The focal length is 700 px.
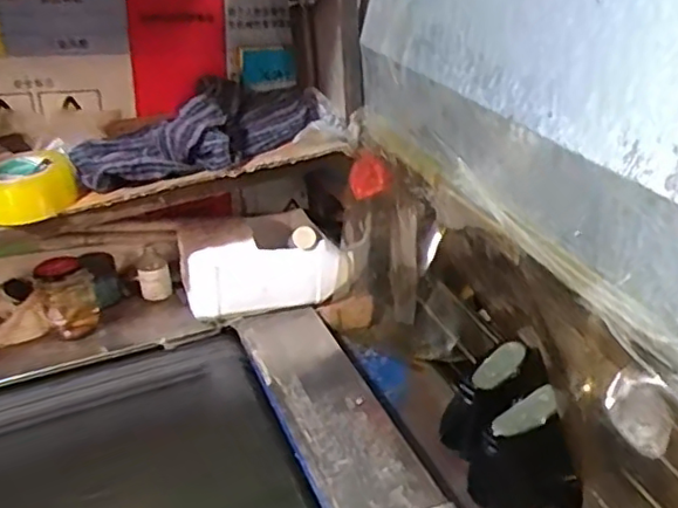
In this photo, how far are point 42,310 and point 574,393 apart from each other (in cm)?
78.7

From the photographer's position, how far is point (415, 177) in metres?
0.933

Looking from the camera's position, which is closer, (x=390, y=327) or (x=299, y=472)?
(x=299, y=472)

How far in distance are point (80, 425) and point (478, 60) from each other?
71.7cm

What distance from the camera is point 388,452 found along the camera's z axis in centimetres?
88.3

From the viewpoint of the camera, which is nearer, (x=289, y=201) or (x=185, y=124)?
(x=185, y=124)

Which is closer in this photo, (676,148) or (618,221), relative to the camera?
(676,148)

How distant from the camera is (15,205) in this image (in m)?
0.907

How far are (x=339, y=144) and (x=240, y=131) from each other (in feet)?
0.508

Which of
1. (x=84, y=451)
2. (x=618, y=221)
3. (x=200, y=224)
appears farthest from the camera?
(x=200, y=224)

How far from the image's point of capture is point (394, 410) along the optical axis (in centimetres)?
100.8

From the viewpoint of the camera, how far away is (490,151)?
75.5 cm

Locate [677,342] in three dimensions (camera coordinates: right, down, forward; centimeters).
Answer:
(28.3, 7.4, 57.0)

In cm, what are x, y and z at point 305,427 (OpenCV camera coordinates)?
(-4.4, 22.8, 92.0)

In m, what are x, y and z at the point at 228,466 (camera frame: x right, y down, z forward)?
(-0.137, 0.265, 0.879)

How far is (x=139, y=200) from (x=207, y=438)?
33.0cm

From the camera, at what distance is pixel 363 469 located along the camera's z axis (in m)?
0.851

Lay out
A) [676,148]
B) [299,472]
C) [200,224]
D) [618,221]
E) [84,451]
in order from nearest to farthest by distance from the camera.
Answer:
[676,148] → [618,221] → [299,472] → [84,451] → [200,224]

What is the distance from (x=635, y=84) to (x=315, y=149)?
0.526m

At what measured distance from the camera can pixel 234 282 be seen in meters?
1.127

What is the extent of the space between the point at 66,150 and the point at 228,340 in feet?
1.219

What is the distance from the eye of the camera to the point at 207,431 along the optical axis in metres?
0.946

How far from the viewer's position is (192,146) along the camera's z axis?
38.72 inches
